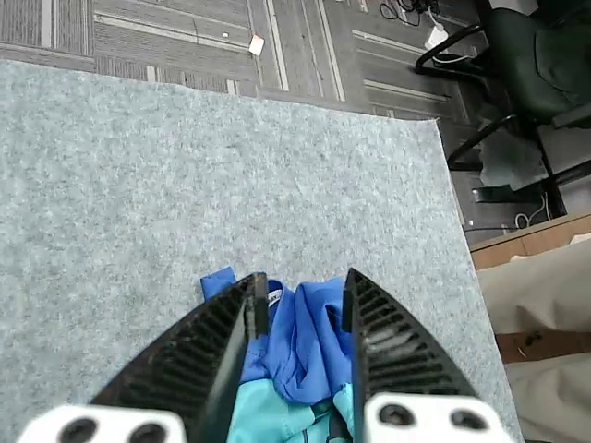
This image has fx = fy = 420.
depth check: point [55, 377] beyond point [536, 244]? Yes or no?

no

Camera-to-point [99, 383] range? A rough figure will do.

10 in

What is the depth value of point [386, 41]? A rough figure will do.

59 in

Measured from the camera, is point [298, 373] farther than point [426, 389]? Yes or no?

yes

